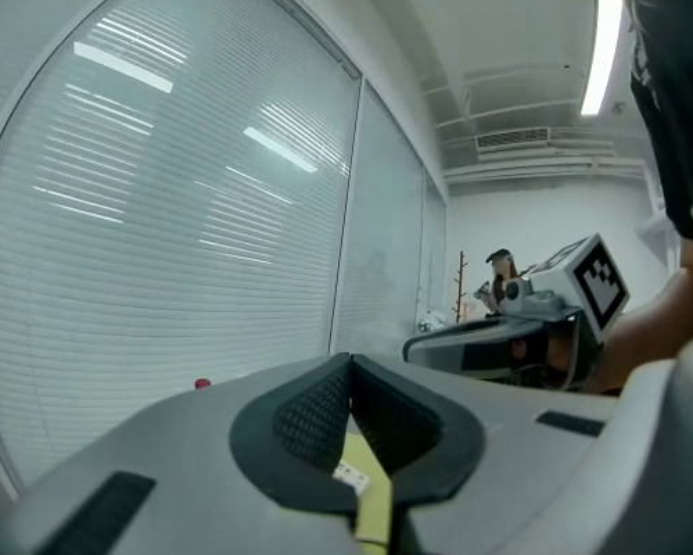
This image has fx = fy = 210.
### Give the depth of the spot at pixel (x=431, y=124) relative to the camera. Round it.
2.0 m.

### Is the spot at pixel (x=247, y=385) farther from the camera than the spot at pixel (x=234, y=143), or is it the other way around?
The spot at pixel (x=234, y=143).

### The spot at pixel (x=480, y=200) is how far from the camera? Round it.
2.5 m.

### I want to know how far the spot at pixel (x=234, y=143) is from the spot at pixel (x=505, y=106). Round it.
3.1 m.

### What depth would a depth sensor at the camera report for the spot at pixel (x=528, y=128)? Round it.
1.5 m.

